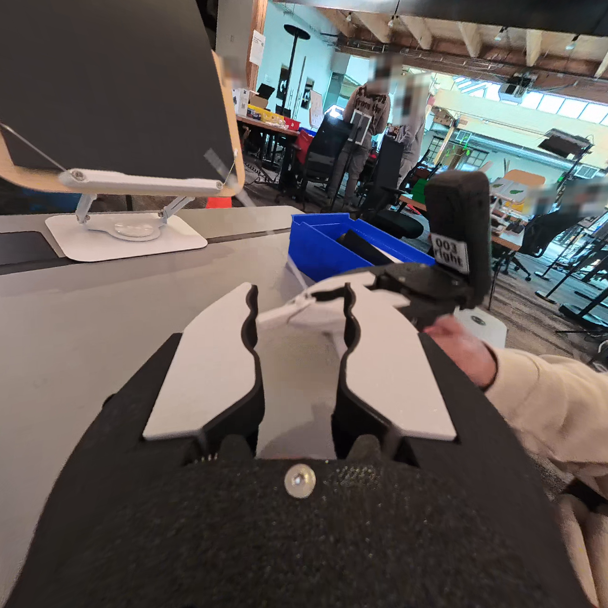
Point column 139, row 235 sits 47 cm from the camera.
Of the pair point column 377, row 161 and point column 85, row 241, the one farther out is point column 377, row 161.
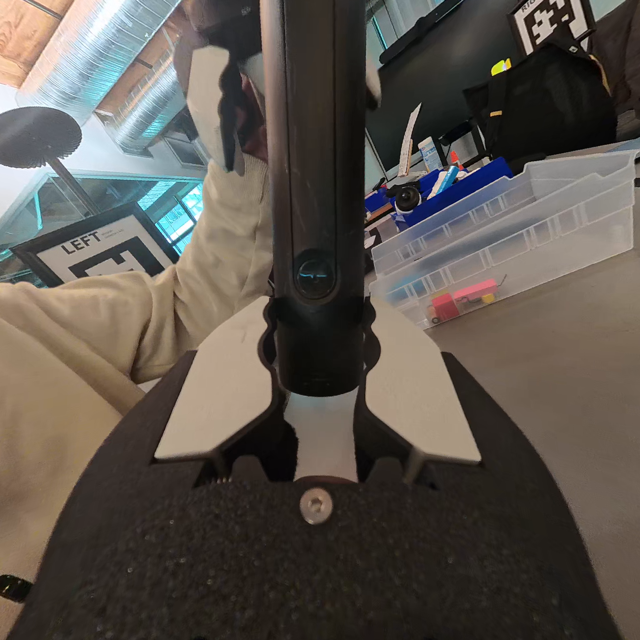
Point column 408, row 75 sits 296 cm from the camera.
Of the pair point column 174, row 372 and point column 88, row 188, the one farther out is point column 88, row 188.
